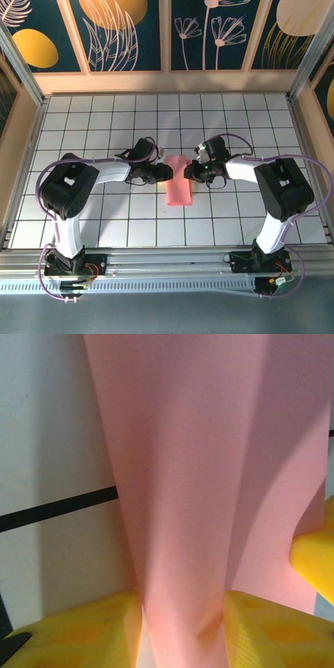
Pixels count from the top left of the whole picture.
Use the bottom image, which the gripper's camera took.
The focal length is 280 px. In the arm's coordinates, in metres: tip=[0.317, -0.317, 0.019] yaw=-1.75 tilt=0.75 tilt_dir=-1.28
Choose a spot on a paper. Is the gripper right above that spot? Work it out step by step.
Paper: pixel (192, 459)
Going straight down, the gripper lands at: (180, 603)
Error right in the picture ≈ 0.001 m
Error up in the picture ≈ 0.049 m
Picture right, in the arm's axes = (cos(yaw), sin(yaw)) = (cos(-1.75), sin(-1.75)) = (-0.178, -0.984)
Picture up, in the arm's axes = (-sin(yaw), cos(yaw)) = (0.984, -0.178)
Move = error right · picture right + error up · picture up = 0.001 · (-0.178, -0.984) + 0.049 · (0.984, -0.178) = (0.048, -0.010) m
New position = tip + move = (0.317, -0.317) + (0.048, -0.010) = (0.365, -0.327) m
Length of the move = √(0.048² + (-0.010)²) = 0.049 m
Lined up (within 0.02 m)? 0.049 ≥ 0.02, so no
